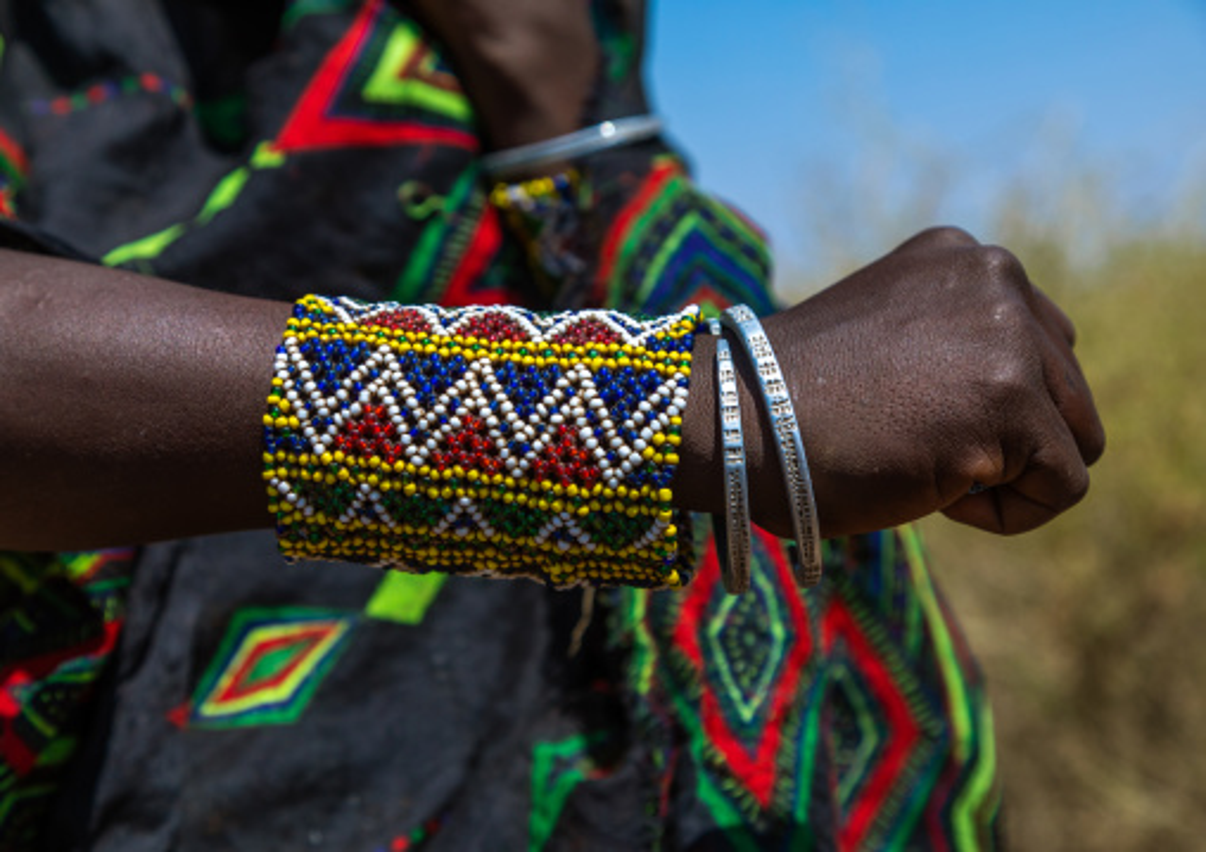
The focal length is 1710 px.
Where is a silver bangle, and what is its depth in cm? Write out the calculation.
Pixel: (784, 444)
Endpoints: (746, 307), (817, 582)
Span in pixels = sqrt((817 - 746)^2 + (582 - 307)^2) = 284 px
Real span ≈ 6.7 cm
Depth = focal length * real span / span in pixels = 1710 * 6.7 / 284 = 40.3 cm
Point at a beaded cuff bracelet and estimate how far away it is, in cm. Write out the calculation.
Pixel: (483, 440)
Endpoints: (264, 421), (677, 459)
Span in pixels = sqrt((677 - 264)^2 + (459 - 421)^2) = 415 px
Real span ≈ 9.8 cm
Depth = focal length * real span / span in pixels = 1710 * 9.8 / 415 = 40.4 cm
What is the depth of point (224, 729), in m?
0.508
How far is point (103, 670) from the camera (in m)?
0.493
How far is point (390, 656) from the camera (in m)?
0.529
